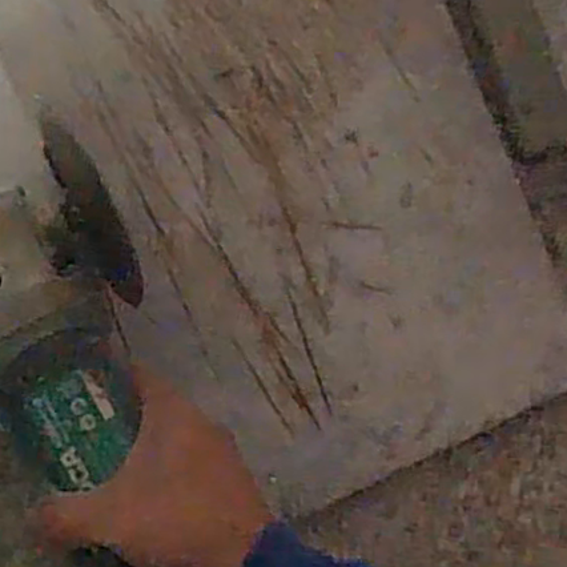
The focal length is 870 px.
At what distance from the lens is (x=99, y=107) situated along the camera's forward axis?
1.662ft

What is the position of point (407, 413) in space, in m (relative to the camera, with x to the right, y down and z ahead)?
(0.076, 0.080, 0.554)

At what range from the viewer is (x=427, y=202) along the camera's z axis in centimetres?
55.9

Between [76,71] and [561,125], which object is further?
[561,125]

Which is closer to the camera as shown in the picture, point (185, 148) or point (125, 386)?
point (125, 386)

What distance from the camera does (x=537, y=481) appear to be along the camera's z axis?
589mm

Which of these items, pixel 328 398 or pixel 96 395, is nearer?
pixel 96 395

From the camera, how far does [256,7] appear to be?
537 mm

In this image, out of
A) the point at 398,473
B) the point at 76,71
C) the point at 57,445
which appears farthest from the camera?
the point at 398,473

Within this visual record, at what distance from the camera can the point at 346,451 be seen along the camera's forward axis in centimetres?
54.2

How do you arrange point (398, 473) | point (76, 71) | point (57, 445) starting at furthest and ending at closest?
point (398, 473), point (76, 71), point (57, 445)

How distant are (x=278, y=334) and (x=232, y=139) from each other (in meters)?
0.12

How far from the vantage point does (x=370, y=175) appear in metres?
0.55

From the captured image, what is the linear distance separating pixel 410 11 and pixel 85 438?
345mm

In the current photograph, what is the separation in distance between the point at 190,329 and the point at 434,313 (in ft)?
0.51

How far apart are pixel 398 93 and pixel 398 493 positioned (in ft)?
0.83

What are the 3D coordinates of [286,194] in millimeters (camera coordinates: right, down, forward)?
(1, -54, 536)

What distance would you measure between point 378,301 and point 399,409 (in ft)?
0.22

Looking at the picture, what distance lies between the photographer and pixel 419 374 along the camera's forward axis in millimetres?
556

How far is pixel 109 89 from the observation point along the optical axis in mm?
510

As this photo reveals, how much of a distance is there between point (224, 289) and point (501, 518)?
0.24 m

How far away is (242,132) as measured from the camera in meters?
0.53

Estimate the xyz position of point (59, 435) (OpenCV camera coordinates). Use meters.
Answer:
(-0.101, 0.068, 0.382)
